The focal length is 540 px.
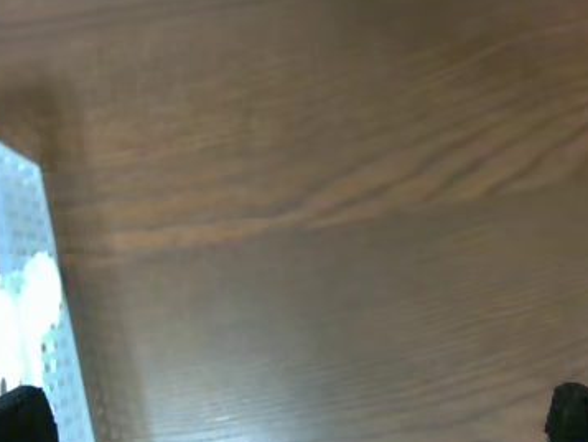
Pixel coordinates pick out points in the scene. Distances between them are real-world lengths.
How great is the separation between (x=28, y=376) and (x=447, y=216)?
12.29 inches

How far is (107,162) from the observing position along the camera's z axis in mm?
432

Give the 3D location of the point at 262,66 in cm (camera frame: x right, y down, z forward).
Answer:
(-2.5, -12.4, 43.3)

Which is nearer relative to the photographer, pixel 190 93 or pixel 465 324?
pixel 465 324

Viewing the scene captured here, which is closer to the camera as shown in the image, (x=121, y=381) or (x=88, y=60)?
(x=121, y=381)

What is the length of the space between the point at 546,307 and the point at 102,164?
0.364 metres

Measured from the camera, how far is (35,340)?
35.4 centimetres

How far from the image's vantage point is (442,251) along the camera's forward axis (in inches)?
16.18

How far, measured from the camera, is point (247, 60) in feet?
1.426

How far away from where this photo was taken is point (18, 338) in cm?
33.1

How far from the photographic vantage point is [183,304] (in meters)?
0.417

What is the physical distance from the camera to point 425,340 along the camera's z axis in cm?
40.5

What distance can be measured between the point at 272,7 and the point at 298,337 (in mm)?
265

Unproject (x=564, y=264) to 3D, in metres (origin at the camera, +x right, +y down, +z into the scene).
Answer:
(0.205, 0.033, 0.405)

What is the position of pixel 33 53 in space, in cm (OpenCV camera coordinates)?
(-21.7, -14.0, 44.5)

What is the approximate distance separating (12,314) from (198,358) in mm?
139

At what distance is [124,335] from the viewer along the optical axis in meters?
0.416

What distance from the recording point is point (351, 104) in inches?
16.79

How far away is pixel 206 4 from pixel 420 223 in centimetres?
24.9

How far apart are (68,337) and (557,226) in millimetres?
385

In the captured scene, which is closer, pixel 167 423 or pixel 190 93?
pixel 167 423
